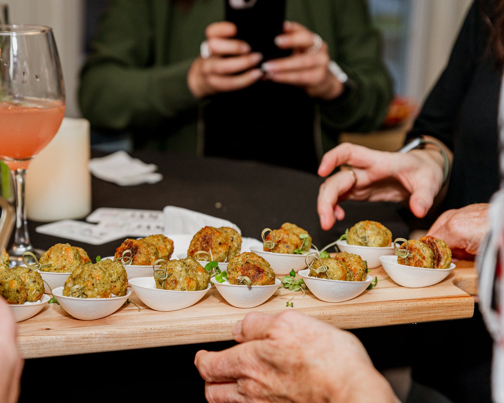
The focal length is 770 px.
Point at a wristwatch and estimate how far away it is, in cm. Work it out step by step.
Position in the image: (421, 145)
Opposite edges: (410, 140), (449, 166)
Size in the image = sqrt((449 - 410)^2 + (166 - 140)^2) = 47 px
Actual size ≈ 6.8 cm
Distance from the camera = focal length * actual size / size in the image = 770 * 6.8 / 47 = 111.4 cm
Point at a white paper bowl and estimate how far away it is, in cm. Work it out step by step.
Position in the image: (165, 295)
Opposite edges: (133, 290), (201, 298)
Size in the image = sqrt((201 - 133)^2 + (298 - 290)^2) = 68 px
Actual size ≈ 6.9 cm
Distance from the camera = focal length * actual size / size in the image = 770 * 6.9 / 68 = 78.1 cm
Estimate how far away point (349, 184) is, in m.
1.012
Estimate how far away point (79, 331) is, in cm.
74.0
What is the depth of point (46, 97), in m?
0.892
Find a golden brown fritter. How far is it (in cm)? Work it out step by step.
Position in the image: (63, 258)
Opposite edges: (38, 260), (87, 256)
Size in the image = sqrt((87 - 38)^2 + (260 - 256)^2) = 49 px
Actual size ≈ 5.2 cm
Distance from the camera = focal length * actual size / size in the image = 770 * 5.2 / 49 = 81.7 cm
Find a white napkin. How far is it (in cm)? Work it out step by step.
Position in the image: (190, 220)
Opposite edges: (164, 218), (239, 228)
Size in the image = sqrt((239 - 164)^2 + (228 - 218)^2) = 76 px
Actual size ≈ 9.6 cm
Distance from the camera = focal length * actual size / size in the image = 770 * 9.6 / 76 = 97.3 cm
